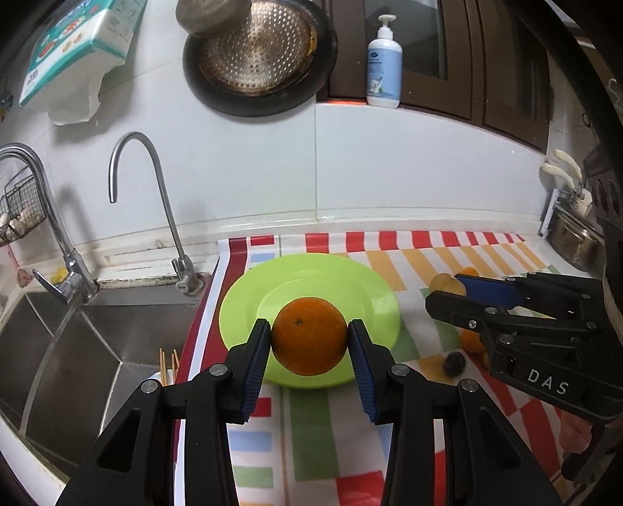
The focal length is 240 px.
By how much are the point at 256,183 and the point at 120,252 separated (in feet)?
1.084

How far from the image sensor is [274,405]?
0.198 meters

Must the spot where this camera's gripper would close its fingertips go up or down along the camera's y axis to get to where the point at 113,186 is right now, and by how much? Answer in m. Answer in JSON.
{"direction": "up", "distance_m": 0.103}

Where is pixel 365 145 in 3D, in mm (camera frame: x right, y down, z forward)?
(94, -195, 351)

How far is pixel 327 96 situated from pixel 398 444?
0.464 metres

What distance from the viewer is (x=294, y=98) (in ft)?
0.915

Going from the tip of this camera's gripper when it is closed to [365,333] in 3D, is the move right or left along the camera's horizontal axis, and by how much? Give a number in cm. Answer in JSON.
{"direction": "right", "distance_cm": 2.6}

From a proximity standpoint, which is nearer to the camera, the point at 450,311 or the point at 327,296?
the point at 450,311

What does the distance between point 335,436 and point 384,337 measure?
0.387ft

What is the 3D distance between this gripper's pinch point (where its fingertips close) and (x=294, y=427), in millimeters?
123

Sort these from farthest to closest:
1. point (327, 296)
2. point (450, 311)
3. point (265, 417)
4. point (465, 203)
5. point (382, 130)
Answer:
1. point (465, 203)
2. point (382, 130)
3. point (327, 296)
4. point (265, 417)
5. point (450, 311)

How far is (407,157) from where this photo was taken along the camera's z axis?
366 millimetres

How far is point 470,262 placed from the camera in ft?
1.236

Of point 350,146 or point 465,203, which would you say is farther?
point 465,203

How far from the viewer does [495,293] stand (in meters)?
0.120

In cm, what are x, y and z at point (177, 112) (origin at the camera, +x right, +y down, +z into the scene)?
(-20.6, -23.9, 27.7)

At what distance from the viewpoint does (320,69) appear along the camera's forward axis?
25.1cm

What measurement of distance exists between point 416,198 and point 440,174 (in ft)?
0.237

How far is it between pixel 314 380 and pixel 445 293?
143 millimetres

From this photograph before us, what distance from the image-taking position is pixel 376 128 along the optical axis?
33.4 centimetres

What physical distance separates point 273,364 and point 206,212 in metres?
0.293

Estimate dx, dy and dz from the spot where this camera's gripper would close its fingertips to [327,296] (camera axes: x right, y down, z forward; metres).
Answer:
(0.025, 0.008, 0.183)

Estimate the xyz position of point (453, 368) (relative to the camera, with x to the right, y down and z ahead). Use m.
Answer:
(0.150, 0.109, 0.198)

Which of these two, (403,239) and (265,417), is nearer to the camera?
(265,417)

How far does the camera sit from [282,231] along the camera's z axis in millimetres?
410

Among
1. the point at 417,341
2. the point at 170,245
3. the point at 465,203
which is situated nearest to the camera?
the point at 417,341

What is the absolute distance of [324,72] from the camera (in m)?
0.260
